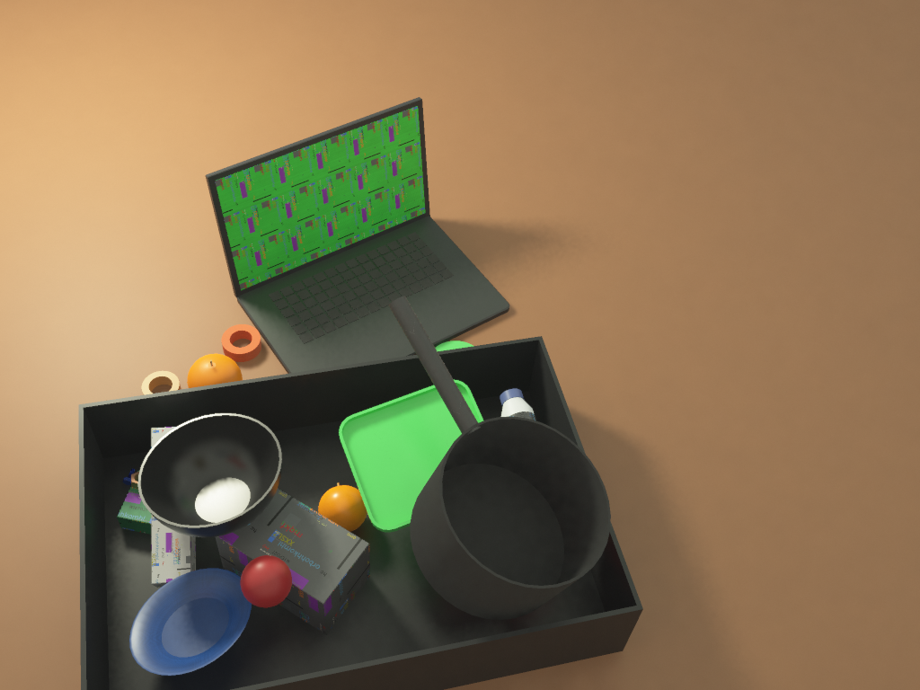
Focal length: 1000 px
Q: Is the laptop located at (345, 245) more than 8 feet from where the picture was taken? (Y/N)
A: N
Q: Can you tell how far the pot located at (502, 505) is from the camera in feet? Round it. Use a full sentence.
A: The camera is separated from the pot located at (502, 505) by 4 feet.
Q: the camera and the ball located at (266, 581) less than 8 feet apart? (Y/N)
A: Y
